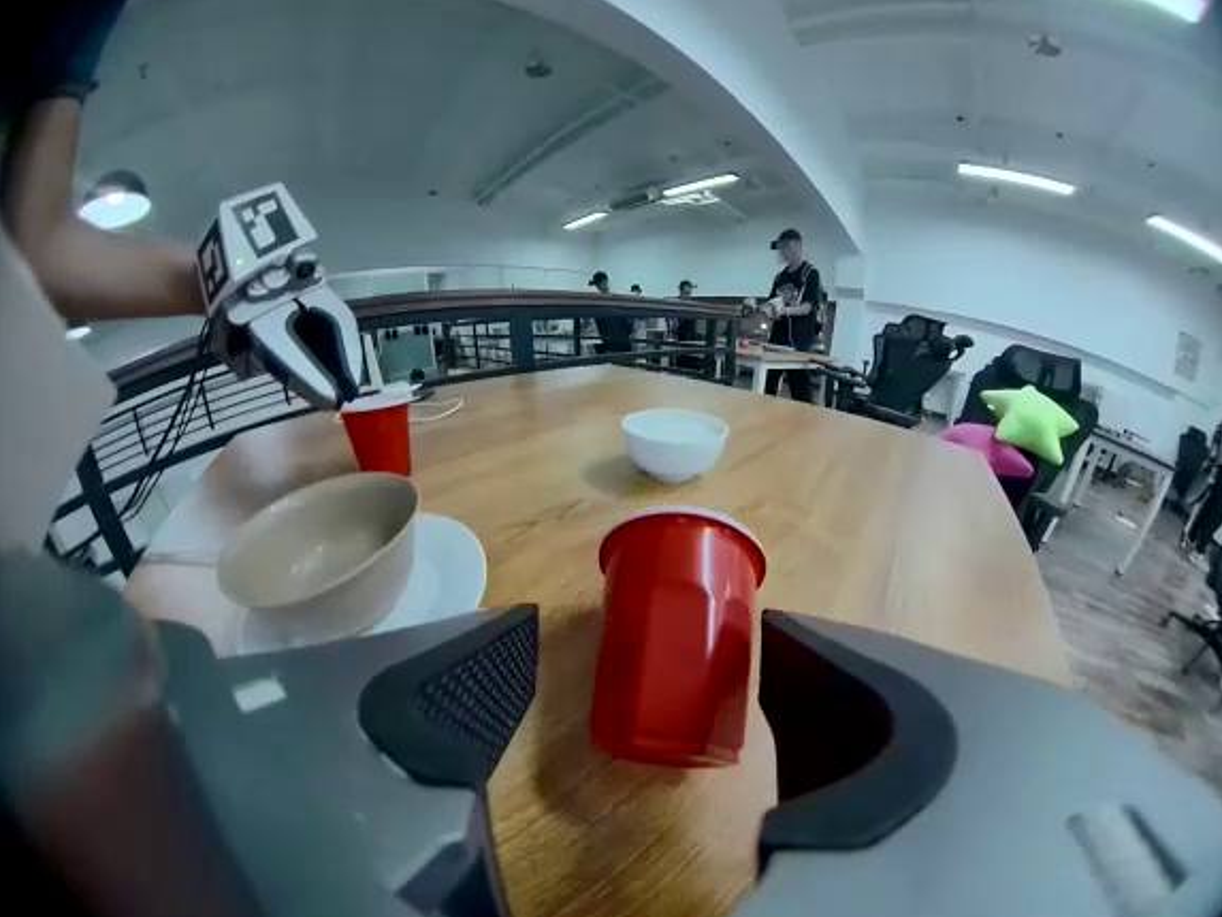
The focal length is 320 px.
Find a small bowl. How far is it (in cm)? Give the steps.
Position in the image: (672, 446)
Edges: (626, 442), (722, 450)
Size in pixels = sqrt((722 - 626)**2 + (450 - 442)**2) = 96 px
Actual size ~ 8.1 cm
Depth = focal length * actual size / size in pixels = 320 * 8.1 / 96 = 27.0 cm
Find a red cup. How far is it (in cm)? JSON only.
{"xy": [374, 421], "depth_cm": 22.6}
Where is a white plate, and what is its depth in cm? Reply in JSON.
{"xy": [444, 587], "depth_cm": 15.5}
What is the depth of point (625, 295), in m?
1.147
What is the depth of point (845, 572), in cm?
18.5
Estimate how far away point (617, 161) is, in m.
3.756
